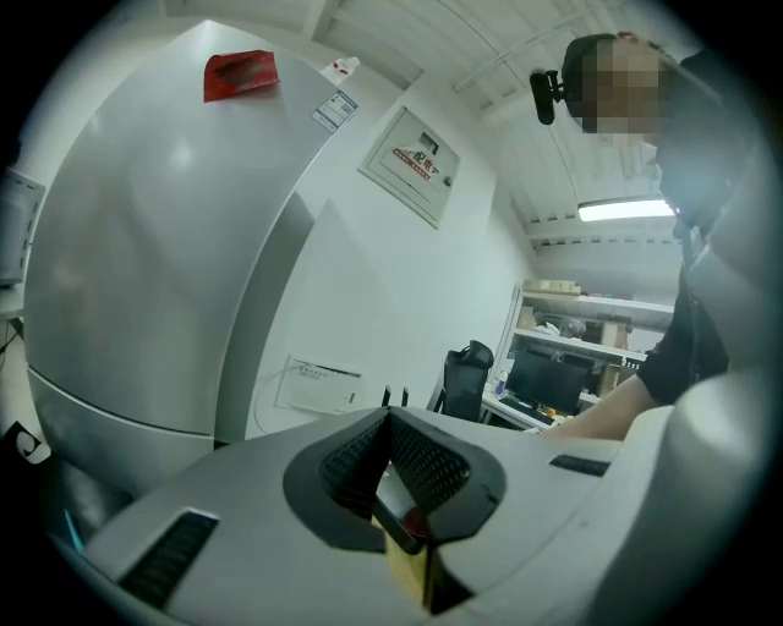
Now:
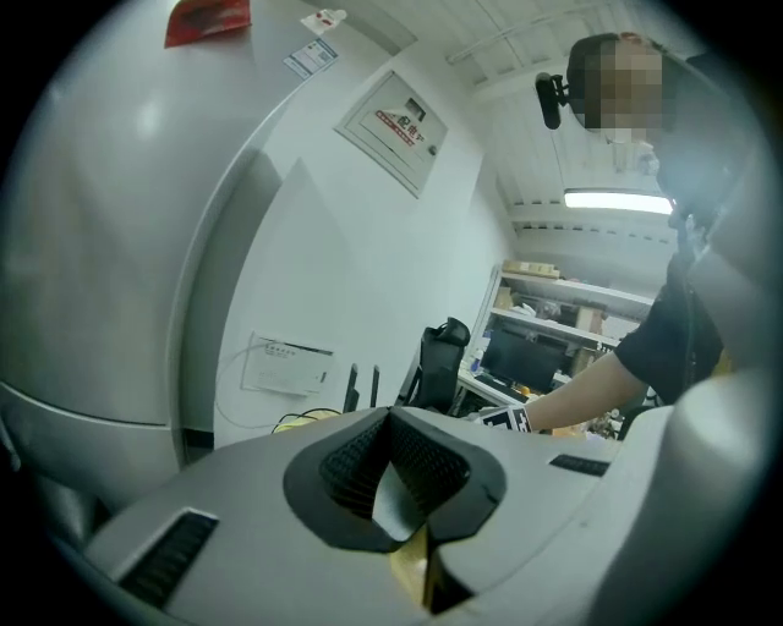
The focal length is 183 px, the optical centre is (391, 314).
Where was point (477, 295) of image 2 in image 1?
[500, 316]
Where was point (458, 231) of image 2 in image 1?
[476, 256]
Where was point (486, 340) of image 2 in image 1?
[510, 362]
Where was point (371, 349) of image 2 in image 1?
[396, 371]
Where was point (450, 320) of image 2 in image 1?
[473, 343]
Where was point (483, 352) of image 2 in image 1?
[508, 374]
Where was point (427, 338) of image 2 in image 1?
[451, 361]
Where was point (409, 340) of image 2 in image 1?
[433, 364]
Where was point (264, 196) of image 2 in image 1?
[299, 235]
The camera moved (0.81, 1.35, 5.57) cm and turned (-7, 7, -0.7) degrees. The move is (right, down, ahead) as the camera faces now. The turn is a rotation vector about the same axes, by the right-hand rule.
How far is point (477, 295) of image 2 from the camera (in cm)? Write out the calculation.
Match in image 1: (500, 316)
Lens distortion: too large to triangulate
Depth ≈ 184.0 cm
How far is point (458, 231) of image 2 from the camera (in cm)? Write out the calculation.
Match in image 1: (476, 256)
Lens distortion: small
Without the rotation = (476, 256) rotated by (7, -7, 0.7) degrees = (454, 235)
Shift in x = 454 - 458 = -4 px, too small to triangulate
Depth ≈ 104.4 cm
